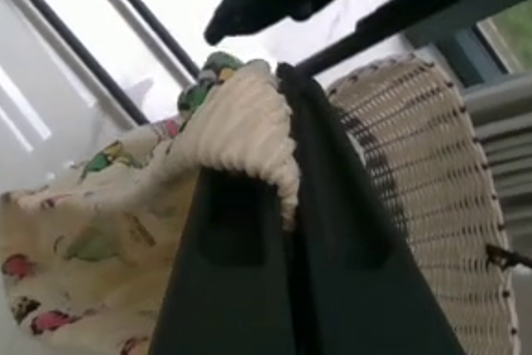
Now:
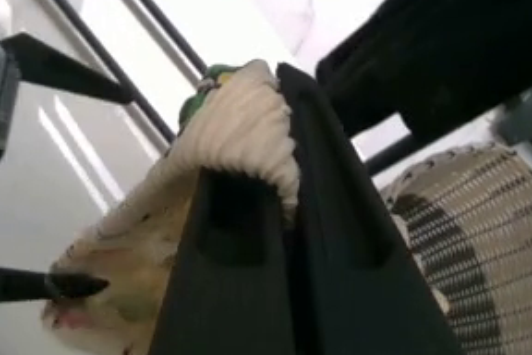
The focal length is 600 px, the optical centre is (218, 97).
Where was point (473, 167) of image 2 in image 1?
[391, 78]
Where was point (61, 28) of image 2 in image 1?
out of view
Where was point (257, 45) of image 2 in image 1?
out of view
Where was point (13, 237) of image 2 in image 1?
out of view
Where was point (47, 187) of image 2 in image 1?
out of view
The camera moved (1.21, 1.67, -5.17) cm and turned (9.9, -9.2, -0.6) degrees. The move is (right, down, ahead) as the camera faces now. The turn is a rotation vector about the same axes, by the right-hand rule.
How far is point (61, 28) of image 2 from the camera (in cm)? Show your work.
Same point in image 1: out of view, so can't triangulate
Depth ≈ 102.1 cm
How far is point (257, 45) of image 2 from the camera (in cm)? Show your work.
Same point in image 1: out of view, so can't triangulate
Depth ≈ 119.5 cm
